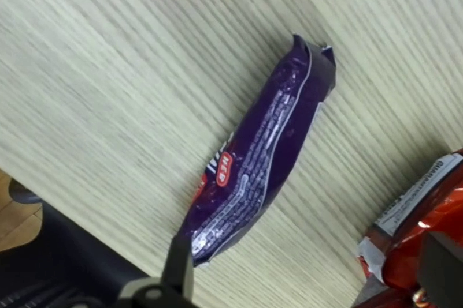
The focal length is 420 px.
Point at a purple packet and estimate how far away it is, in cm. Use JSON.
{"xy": [258, 156], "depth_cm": 19.7}
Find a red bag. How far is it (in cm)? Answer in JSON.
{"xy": [454, 213], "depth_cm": 21.0}
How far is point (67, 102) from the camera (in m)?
0.215
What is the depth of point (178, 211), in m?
0.250
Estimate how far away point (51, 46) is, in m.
0.201
